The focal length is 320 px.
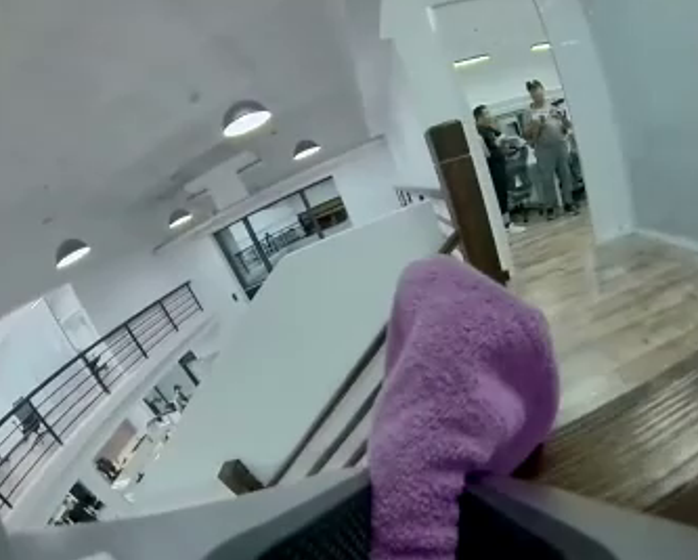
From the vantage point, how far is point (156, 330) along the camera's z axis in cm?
673.1

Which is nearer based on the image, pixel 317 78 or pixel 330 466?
pixel 330 466

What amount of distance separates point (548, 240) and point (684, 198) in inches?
59.59

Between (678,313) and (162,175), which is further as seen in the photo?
(162,175)

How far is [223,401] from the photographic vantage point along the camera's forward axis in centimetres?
192.1

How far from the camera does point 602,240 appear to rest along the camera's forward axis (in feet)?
7.584

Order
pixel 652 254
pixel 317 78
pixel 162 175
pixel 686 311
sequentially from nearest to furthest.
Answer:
pixel 686 311
pixel 652 254
pixel 317 78
pixel 162 175

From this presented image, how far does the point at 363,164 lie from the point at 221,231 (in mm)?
3960

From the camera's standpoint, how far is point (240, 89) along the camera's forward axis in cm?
450.1

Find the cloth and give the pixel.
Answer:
[445, 416]

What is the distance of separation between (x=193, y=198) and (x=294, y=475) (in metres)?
6.056

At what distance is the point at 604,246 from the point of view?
2266 mm

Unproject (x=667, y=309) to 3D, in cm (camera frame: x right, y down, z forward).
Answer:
(181.3, 12.3, 124.8)

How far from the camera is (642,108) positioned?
1.663 metres

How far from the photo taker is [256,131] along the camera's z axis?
6059 millimetres

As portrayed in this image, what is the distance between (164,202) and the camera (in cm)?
718.2

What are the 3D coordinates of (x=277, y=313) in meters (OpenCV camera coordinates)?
(-0.385, 0.175, 1.711)

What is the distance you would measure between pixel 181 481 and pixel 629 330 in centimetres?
336.2
